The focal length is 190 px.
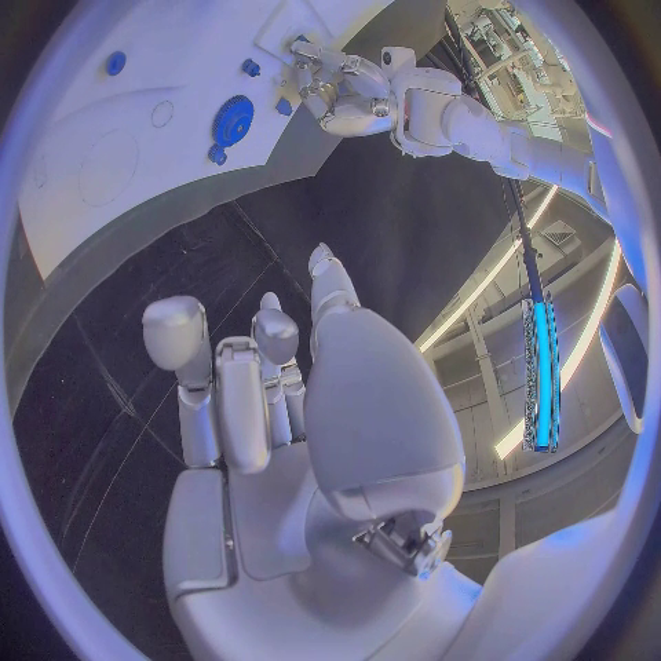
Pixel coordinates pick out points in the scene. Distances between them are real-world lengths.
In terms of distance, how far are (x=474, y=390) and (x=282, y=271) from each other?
292.0cm

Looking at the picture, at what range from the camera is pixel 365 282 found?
1.093 metres

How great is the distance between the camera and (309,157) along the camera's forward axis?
487mm

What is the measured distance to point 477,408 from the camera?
208.9 cm

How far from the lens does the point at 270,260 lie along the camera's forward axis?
3.103 feet

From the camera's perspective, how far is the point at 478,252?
1.018 m

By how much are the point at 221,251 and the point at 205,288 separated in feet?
0.526

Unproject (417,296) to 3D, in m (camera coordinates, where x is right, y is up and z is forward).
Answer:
(0.621, 0.179, 1.143)

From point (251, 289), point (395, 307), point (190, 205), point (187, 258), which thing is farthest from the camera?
point (395, 307)

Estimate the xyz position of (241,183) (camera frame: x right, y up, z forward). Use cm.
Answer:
(-17.1, 24.2, 31.6)

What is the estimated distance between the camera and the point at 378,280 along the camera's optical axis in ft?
3.574

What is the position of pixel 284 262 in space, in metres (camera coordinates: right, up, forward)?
(-0.226, 0.303, 0.998)

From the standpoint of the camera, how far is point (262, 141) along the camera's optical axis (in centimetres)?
25.6

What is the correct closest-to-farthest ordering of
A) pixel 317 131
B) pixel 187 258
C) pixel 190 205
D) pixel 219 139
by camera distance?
pixel 219 139 → pixel 190 205 → pixel 317 131 → pixel 187 258

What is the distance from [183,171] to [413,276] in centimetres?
118.7

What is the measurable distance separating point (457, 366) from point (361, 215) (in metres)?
2.578

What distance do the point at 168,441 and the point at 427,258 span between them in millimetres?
1471

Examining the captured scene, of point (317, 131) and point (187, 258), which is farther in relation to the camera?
point (187, 258)

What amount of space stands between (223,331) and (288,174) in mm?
547

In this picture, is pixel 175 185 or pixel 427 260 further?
pixel 427 260

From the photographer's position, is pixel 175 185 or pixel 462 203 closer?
pixel 175 185

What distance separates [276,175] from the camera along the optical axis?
418 mm

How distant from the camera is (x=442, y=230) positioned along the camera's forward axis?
0.954 m
